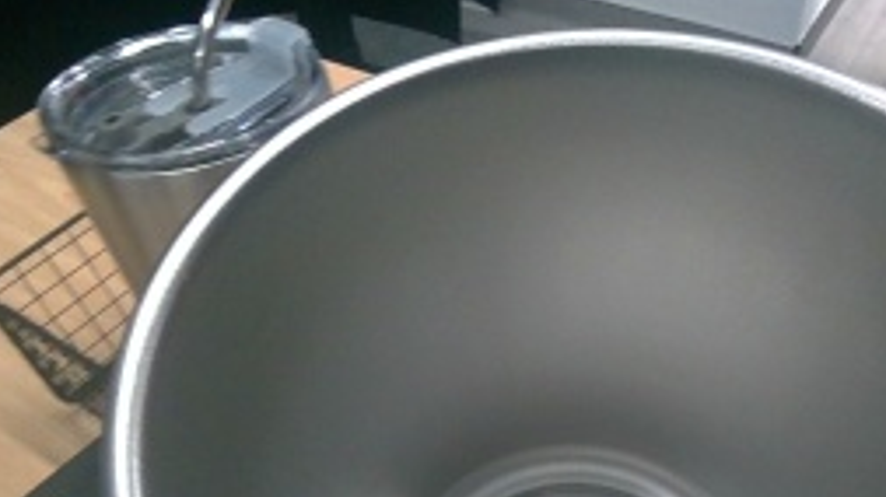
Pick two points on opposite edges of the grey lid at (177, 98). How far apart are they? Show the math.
Actual size ≈ 8.2 cm
Endpoints: (48, 131), (316, 63)
Size in pixels = sqrt((316 - 48)^2 + (131 - 63)^2) = 276 px
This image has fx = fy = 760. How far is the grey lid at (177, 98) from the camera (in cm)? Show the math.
Depth = focal length * actual size / size in pixels = 760 * 8.2 / 276 = 22.6 cm
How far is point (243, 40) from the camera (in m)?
0.261
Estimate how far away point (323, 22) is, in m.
1.539
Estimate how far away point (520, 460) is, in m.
0.123
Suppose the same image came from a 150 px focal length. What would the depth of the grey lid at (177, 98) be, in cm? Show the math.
Depth = focal length * actual size / size in pixels = 150 * 8.2 / 276 = 4.5 cm
